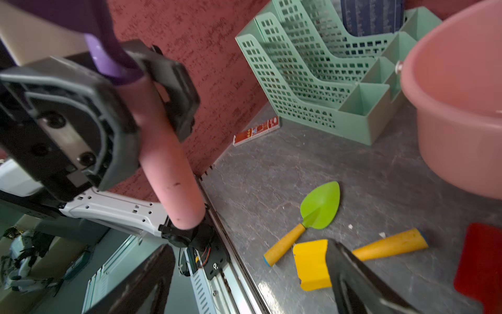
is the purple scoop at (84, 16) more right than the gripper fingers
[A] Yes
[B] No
B
